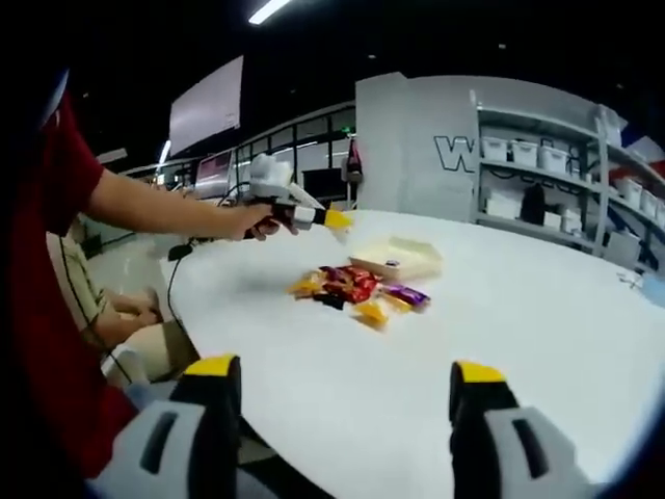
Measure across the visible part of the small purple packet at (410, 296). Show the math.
Physical span ≈ 7.1 cm
Endpoints: (386, 285), (427, 304)
Span in the image = √((427 - 386)² + (304 - 285)²) = 45 px
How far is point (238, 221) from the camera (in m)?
0.325
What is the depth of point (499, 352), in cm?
19.6
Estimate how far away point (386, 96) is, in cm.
217.2
